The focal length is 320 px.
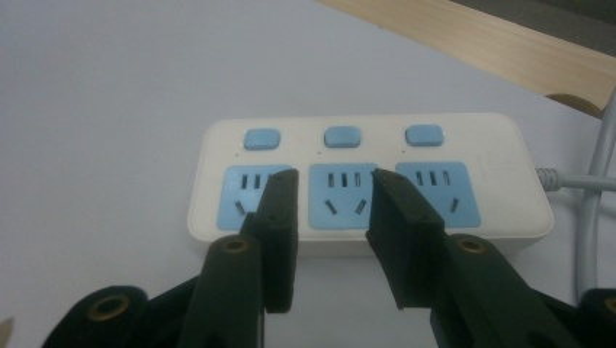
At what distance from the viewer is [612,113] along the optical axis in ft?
0.56

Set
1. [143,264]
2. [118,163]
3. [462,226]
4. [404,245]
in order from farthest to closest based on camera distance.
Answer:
1. [118,163]
2. [143,264]
3. [462,226]
4. [404,245]

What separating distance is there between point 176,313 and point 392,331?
11.5 centimetres

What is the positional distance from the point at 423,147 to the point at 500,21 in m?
0.21

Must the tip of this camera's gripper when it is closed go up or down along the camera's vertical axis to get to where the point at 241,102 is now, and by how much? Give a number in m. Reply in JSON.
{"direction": "up", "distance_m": 0.057}

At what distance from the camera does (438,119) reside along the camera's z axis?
0.17 metres

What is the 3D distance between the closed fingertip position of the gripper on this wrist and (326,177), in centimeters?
4.1

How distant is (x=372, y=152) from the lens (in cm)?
15.9

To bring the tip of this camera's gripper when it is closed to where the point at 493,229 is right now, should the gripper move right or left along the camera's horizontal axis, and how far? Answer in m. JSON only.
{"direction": "right", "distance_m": 0.072}

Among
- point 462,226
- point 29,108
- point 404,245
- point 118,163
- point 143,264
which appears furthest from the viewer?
point 29,108

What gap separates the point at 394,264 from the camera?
8.0 centimetres

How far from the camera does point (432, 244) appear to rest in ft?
0.24

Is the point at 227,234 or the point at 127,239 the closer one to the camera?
the point at 227,234

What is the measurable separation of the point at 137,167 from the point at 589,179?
252 mm

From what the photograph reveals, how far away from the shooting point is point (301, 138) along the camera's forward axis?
16.6 cm

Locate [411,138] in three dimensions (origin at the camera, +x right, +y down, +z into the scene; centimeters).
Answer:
(5.3, -1.8, 16.0)

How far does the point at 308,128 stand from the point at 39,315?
0.17 meters

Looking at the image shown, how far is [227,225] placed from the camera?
14.4 cm

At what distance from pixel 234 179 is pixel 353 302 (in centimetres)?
8.4

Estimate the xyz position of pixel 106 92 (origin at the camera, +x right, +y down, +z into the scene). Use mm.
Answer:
(-150, -61, 234)

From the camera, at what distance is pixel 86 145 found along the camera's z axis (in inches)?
8.28

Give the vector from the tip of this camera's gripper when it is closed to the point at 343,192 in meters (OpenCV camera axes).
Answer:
(0.008, 0.002, 0.037)

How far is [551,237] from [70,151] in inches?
11.52

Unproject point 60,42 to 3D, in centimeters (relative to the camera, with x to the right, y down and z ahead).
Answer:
(-21.0, -11.1, 26.6)

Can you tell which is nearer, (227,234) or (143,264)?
(227,234)

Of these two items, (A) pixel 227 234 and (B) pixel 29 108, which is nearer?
(A) pixel 227 234

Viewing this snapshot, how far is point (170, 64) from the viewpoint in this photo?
0.808 ft
